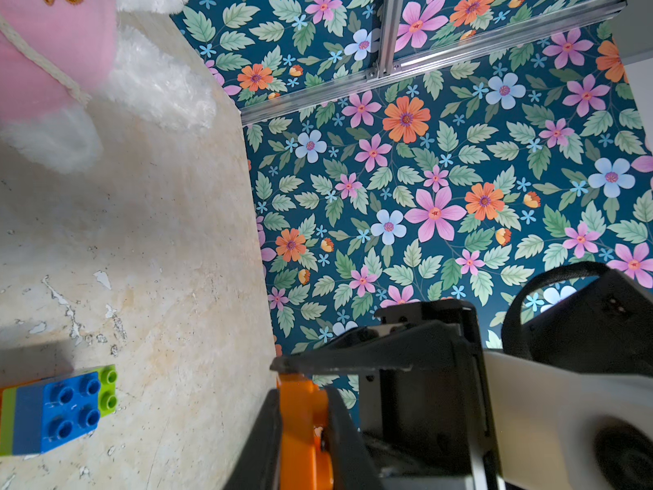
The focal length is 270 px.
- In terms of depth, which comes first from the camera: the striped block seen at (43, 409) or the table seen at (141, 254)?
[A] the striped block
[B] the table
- [A] the striped block
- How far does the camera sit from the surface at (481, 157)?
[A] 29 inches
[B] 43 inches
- [A] 29 inches
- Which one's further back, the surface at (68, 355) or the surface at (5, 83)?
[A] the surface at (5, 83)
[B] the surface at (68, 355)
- [B] the surface at (68, 355)
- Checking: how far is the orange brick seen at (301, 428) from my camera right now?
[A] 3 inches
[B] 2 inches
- [A] 3 inches
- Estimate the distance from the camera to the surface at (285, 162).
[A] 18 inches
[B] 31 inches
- [B] 31 inches
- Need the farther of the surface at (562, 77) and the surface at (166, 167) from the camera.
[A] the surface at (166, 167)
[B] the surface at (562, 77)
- [B] the surface at (562, 77)
